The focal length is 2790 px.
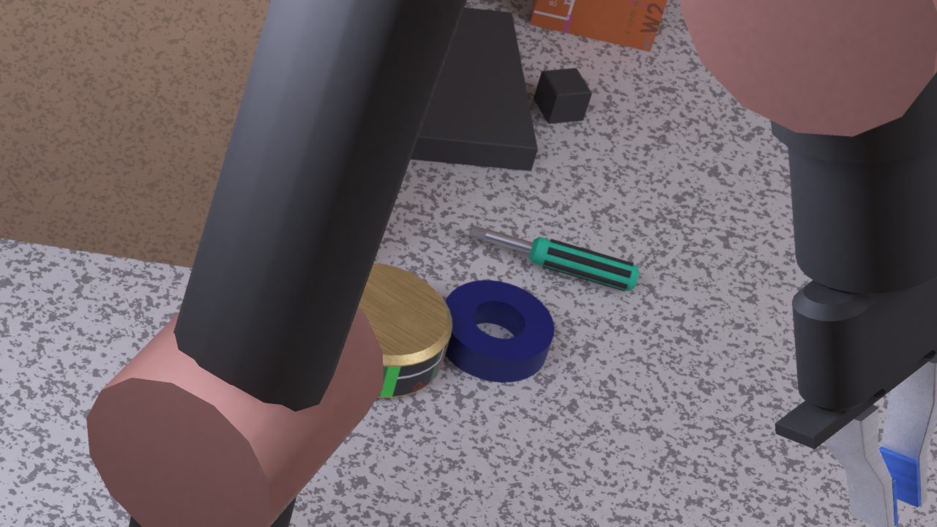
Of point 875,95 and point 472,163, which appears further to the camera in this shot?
point 472,163

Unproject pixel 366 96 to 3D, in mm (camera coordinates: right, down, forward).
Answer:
(-42, -68, 1137)

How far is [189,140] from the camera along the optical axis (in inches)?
62.86

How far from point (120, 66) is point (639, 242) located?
1.256ft

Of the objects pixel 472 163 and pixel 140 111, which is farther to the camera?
pixel 472 163

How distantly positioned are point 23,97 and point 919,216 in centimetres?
66.9

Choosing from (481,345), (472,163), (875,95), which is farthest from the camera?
(472,163)

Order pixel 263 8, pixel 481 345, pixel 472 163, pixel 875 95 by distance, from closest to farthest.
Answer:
pixel 875 95, pixel 263 8, pixel 481 345, pixel 472 163

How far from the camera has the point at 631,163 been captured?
182.9cm

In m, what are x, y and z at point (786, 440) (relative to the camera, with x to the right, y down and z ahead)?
(0.190, 0.106, 1.668)

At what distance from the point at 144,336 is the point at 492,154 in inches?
11.38

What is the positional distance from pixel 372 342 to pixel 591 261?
41.5 cm

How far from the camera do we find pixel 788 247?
5.910ft

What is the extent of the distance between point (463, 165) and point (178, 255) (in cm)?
22.3

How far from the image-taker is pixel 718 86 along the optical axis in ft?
6.274

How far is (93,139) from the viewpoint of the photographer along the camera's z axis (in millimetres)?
1596

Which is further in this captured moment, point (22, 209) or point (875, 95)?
point (22, 209)

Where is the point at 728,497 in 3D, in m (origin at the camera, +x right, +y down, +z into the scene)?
(0.151, 0.136, 1.622)

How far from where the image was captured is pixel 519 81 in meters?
1.834

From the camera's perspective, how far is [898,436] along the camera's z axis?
3.803 feet

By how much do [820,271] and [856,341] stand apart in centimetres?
3.1

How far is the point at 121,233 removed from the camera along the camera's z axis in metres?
1.645

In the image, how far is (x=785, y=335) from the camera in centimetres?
173.8
